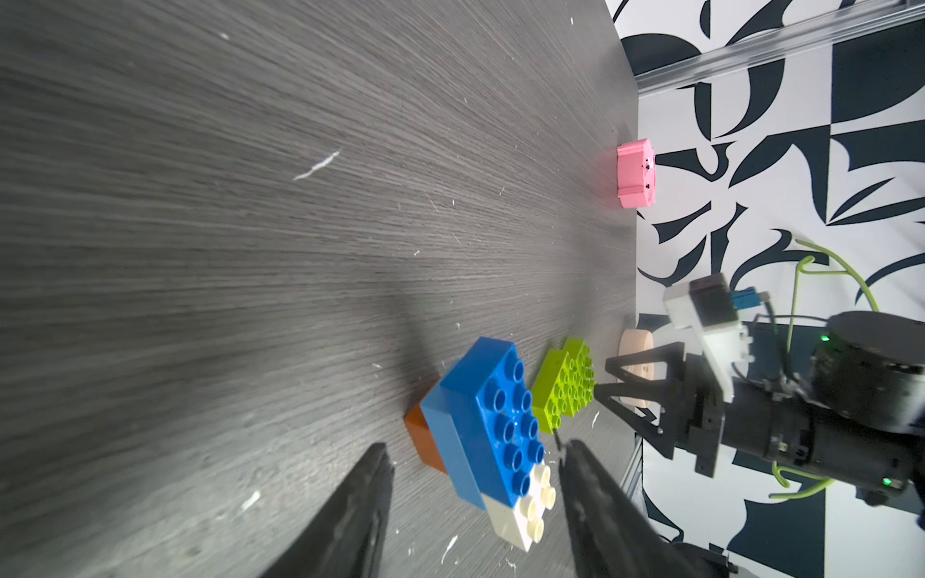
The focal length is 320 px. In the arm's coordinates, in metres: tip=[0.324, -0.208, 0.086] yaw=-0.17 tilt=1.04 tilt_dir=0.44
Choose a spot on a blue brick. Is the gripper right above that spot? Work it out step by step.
Blue brick: at (486, 394)
Going straight down, the gripper lands at: (336, 411)
Gap right in the image ≈ 0.028 m
Gap up in the image ≈ 0.010 m
Image right, in the arm's axes = (cos(yaw), sin(yaw)) = (cos(-0.17), sin(-0.17)) = (0.986, -0.169)
Image up, in the arm's axes = (-sin(yaw), cos(yaw)) = (0.169, 0.986)
Move = gap right · image right + gap up · image up = 0.028 · (0.986, -0.169) + 0.010 · (0.169, 0.986) = (0.029, 0.005) m
Target = tip + move = (0.324, -0.208) + (0.029, 0.005) = (0.353, -0.203) m
Distance to move = √(0.029² + 0.005²) = 0.029 m
Lined up (within 0.02 m)? 0.029 ≥ 0.02, so no
